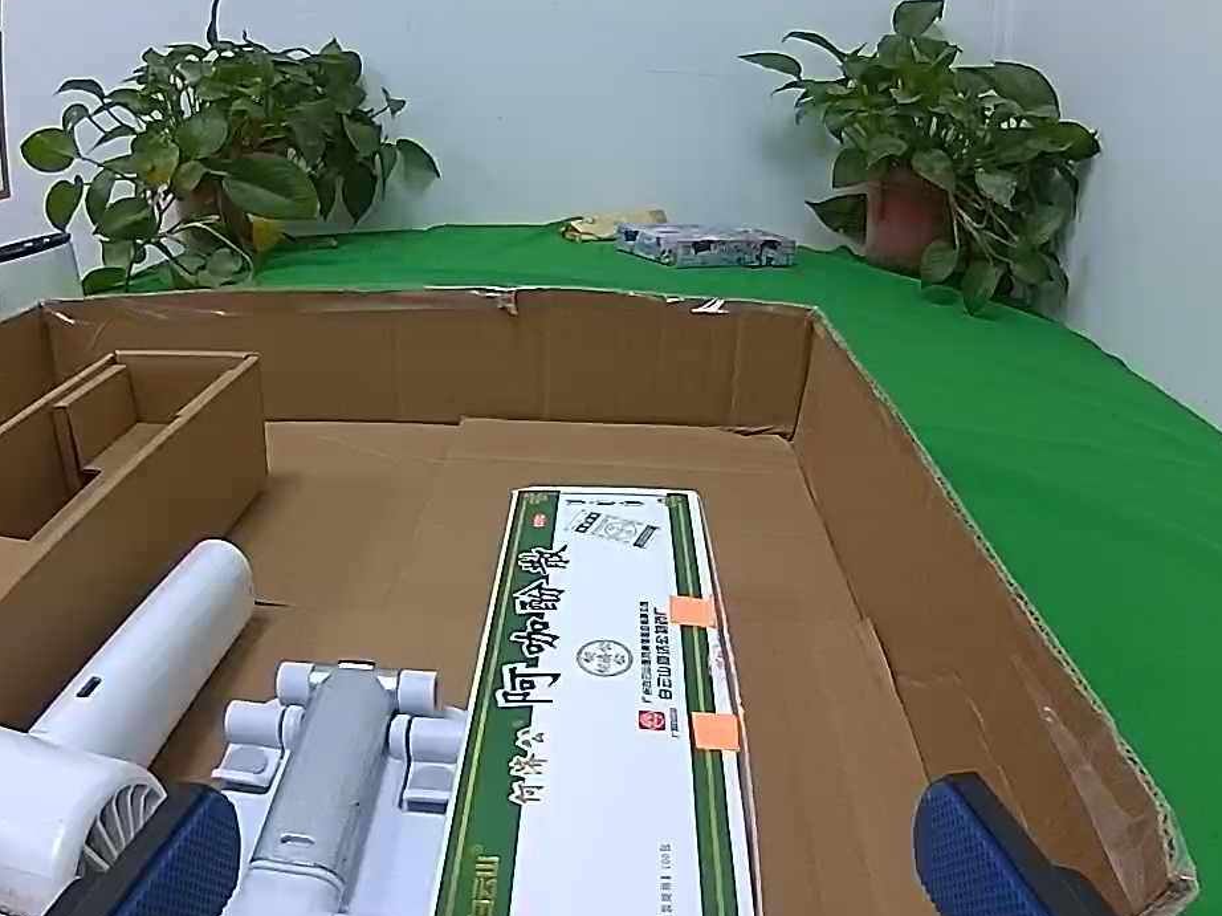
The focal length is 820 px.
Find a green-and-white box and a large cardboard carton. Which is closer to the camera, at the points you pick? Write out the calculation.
Green-and-white box: at (597, 846), depth ≈ 14.7 cm
Large cardboard carton: at (361, 439), depth ≈ 40.1 cm
Compare the depths: 14.7 < 40.1
Closer to the camera: green-and-white box
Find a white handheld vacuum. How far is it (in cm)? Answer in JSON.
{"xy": [0, 817], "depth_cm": 11.6}
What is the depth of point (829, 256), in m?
1.070
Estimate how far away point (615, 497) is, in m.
0.252
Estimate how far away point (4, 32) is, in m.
1.019
